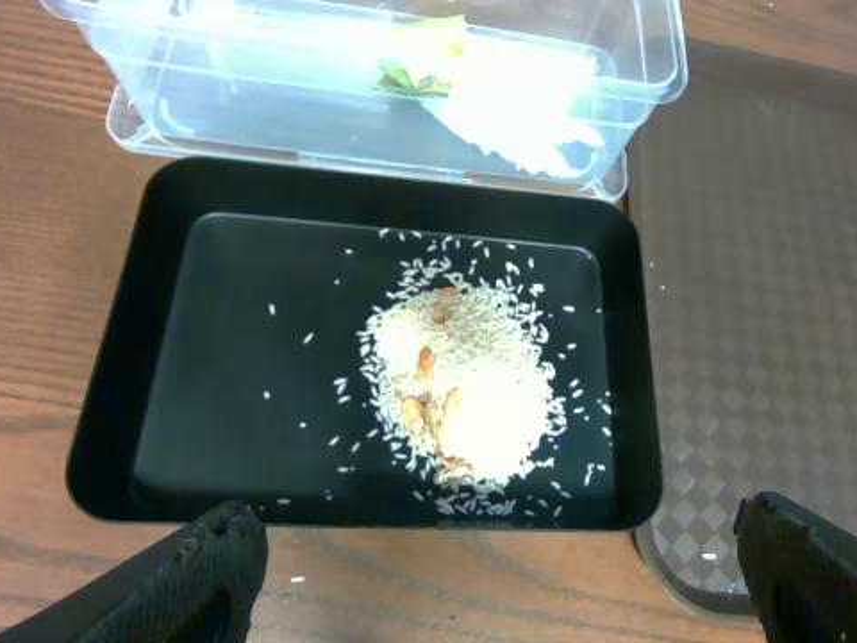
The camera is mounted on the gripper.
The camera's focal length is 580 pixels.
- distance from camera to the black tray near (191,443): 11.5 in
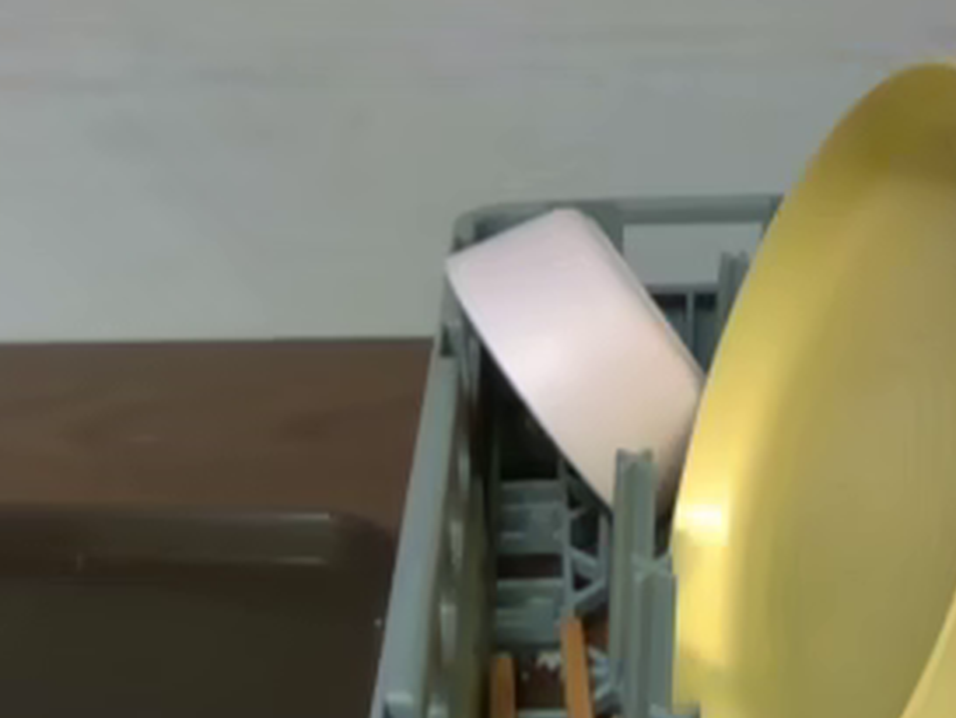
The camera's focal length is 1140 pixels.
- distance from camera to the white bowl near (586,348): 13.6 in
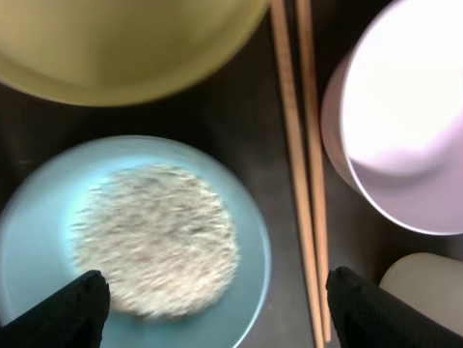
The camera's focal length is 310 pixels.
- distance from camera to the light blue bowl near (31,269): 6.3 in
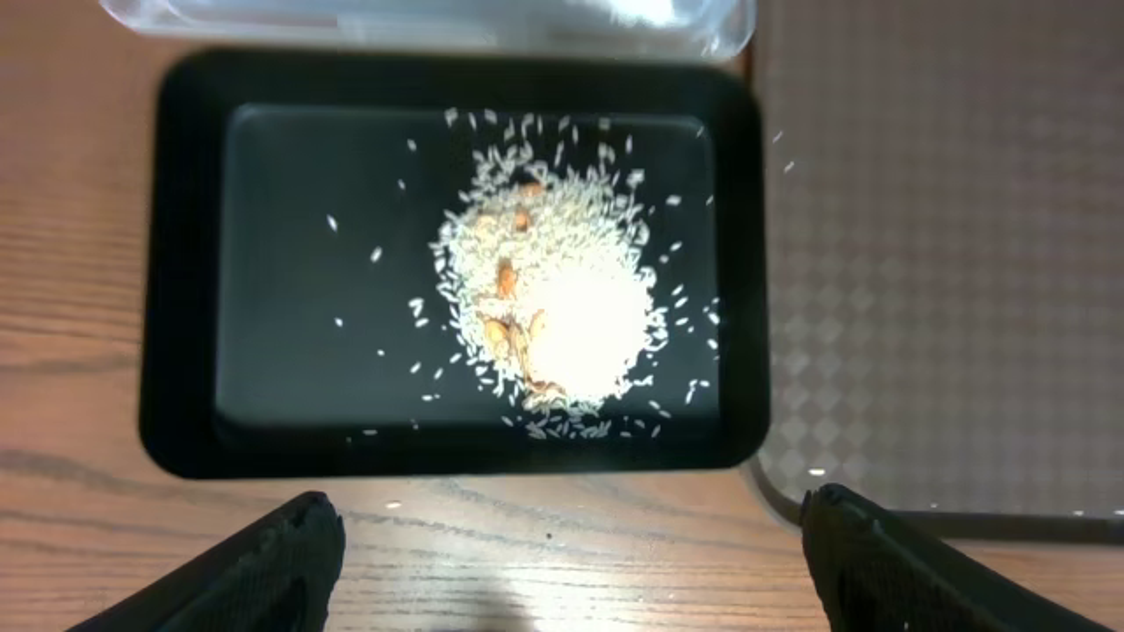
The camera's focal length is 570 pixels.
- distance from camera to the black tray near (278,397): 10.8 in
